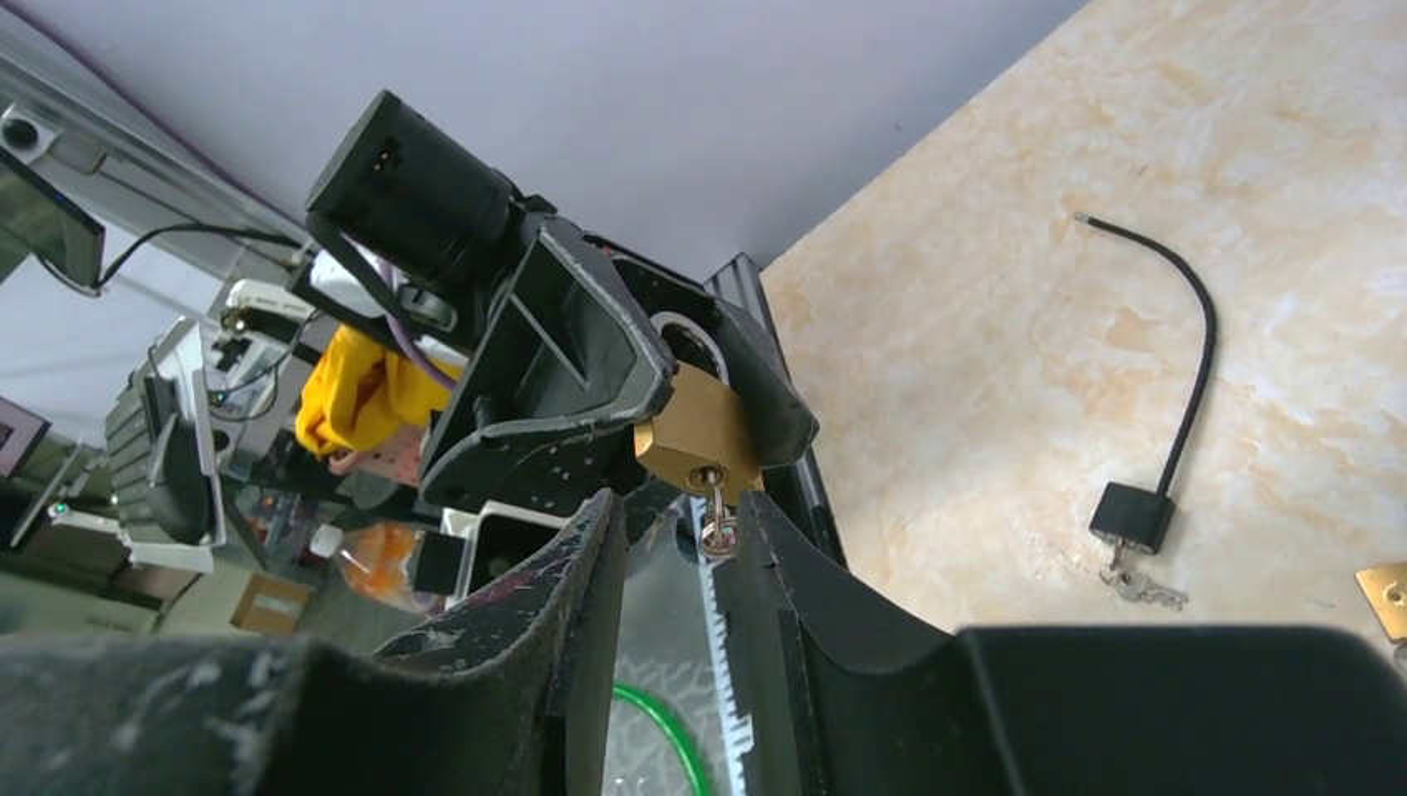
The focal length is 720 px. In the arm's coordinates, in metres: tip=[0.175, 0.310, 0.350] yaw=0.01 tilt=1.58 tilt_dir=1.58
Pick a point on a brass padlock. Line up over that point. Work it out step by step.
Brass padlock: at (696, 438)
Where the gripper would land: (1151, 788)
Gap right in the picture ≈ -0.004 m
Gap up in the picture ≈ 0.023 m
Picture right, in the arm's axes = (cos(yaw), sin(yaw)) = (cos(0.01), sin(0.01)) = (1.000, 0.010)
Picture up, in the arm's axes = (-sin(yaw), cos(yaw)) = (-0.010, 1.000)
Move = gap right × picture right + gap up × picture up = -0.004 × (1.000, 0.010) + 0.023 × (-0.010, 1.000) = (-0.004, 0.023) m
Goal = tip + move = (0.175, 0.310) + (-0.004, 0.023) = (0.171, 0.333) m
Distance to move = √((-0.004)² + 0.023²) = 0.023 m
Already lined up (within 0.02 m)? 0.023 ≥ 0.02, so no
